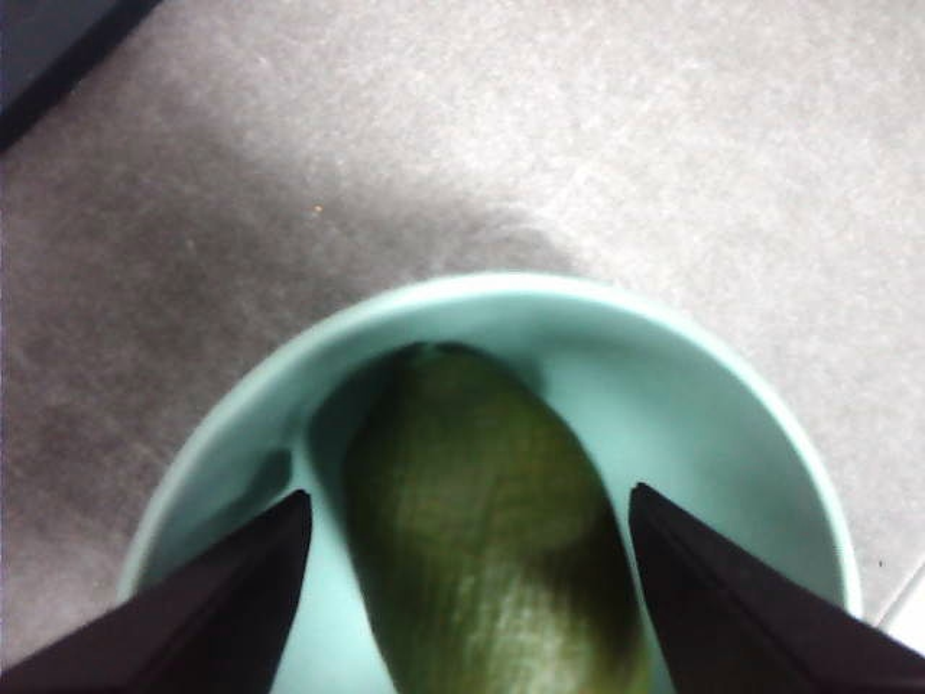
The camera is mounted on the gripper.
Does the end effector need a leftward or rightward shift to align with the bowl at 680,369? Answer in a sentence.
For alignment with the bowl at 680,369, the direction of travel is right.
The bowl at 680,369 - up or down from the tool axis in the wrist image? Answer in a sentence.
Judging by the wrist camera, the tool tip reaches alignment with the bowl at 680,369 by moving up.
